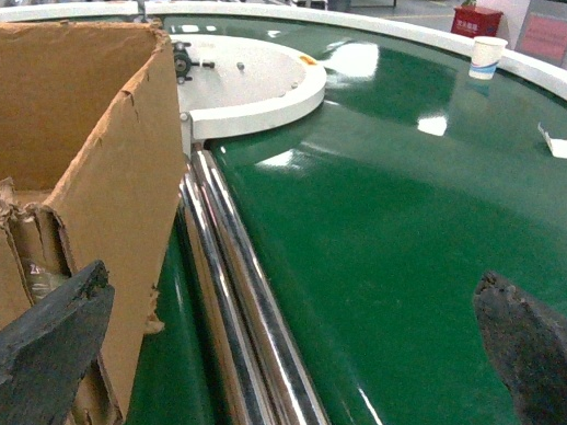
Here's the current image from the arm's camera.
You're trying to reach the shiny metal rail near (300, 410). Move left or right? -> right
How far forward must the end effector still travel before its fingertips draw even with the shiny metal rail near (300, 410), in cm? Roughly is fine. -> approx. 11 centimetres
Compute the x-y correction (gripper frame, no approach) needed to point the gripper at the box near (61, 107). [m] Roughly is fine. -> left: 0.22 metres; down: 0.10 metres
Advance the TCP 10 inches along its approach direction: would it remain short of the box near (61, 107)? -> yes
